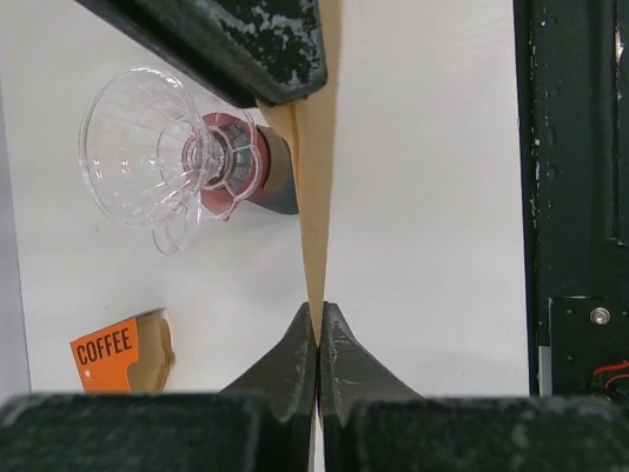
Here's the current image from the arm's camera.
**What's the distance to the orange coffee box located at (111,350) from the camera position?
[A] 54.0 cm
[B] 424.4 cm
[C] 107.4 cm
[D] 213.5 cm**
A

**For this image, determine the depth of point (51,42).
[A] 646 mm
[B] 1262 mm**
A

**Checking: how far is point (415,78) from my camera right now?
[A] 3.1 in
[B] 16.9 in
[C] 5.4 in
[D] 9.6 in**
B

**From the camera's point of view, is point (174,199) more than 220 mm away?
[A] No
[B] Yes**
B

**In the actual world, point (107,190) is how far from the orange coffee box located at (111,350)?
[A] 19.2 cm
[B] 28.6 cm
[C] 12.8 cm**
B

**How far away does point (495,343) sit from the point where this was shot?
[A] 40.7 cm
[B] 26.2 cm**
A

